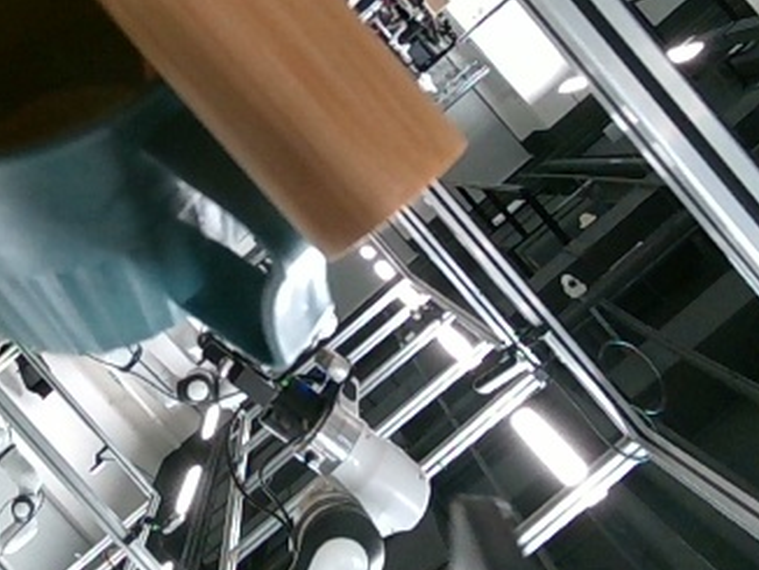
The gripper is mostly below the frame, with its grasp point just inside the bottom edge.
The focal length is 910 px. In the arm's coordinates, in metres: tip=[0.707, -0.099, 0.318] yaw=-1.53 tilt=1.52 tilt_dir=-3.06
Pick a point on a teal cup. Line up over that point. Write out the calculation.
Teal cup: at (15, 145)
Where the gripper would land: (1, 317)
Offset right in the image ~ 0.029 m
Offset up in the image ~ 0.034 m
Image right, in the arm's axes = (cos(yaw), sin(yaw)) = (cos(-1.53), sin(-1.53)) = (0.041, -0.999)
Image up, in the arm's axes = (-sin(yaw), cos(yaw)) = (0.999, 0.041)
Move = offset right * image right + offset up * image up = 0.029 * (0.041, -0.999) + 0.034 * (0.999, 0.041) = (0.035, -0.028) m
Goal = tip + move = (0.707, -0.099) + (0.035, -0.028) = (0.742, -0.127) m
Length of the move = sqrt(0.035**2 + (-0.028)**2) = 0.045 m
Already lined up (within 0.02 m)? 0.045 >= 0.02, so no
